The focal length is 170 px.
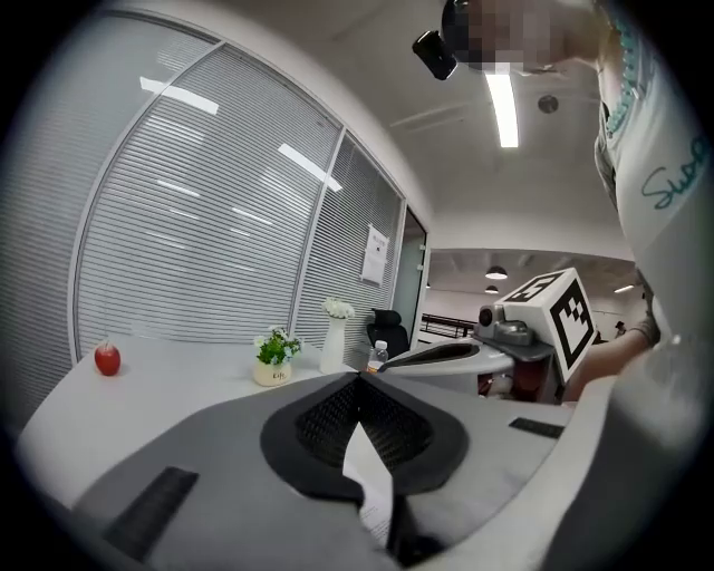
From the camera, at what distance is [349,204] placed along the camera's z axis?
4.156ft

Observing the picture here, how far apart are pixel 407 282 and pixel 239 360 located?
233.5 cm

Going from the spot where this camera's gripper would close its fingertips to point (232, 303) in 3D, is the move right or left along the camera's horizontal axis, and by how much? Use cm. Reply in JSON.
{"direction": "left", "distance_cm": 62.2}

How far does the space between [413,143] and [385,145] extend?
0.888 meters

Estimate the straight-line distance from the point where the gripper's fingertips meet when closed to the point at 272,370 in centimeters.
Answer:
50.0

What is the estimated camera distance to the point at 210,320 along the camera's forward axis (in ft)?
2.062

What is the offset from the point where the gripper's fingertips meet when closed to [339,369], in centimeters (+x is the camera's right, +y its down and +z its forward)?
(-8.6, 30.1, 56.5)

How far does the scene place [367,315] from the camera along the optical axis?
1.537 meters

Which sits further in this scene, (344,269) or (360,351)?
(360,351)

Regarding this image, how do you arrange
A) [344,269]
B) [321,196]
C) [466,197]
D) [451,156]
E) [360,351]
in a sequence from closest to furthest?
[321,196], [344,269], [360,351], [451,156], [466,197]

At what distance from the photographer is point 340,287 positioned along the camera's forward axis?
49.62 inches

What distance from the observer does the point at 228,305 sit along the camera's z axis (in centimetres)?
69.4

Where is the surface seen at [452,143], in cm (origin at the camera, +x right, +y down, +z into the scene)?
(144.8, -221.5, 190.8)

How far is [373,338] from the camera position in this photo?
127.4 cm

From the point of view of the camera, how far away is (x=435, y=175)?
105.32 inches

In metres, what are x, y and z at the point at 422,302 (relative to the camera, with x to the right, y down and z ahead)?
(1.041, 0.256, 2.623)

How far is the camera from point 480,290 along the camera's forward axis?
190.27 inches

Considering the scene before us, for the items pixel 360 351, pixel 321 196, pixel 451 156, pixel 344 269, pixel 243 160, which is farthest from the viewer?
pixel 451 156

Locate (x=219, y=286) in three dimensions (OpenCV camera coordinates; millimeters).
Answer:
(-649, -5, 657)

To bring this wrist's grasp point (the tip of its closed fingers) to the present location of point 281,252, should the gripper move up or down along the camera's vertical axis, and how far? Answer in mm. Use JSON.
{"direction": "up", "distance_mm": 249}

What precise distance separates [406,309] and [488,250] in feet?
5.202

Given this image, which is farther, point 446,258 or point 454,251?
point 446,258

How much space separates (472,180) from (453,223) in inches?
38.39

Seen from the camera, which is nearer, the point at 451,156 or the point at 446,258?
the point at 451,156

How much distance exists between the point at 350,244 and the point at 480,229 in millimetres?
2284

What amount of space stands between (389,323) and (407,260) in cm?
133.4

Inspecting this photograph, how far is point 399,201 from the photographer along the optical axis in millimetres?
1905
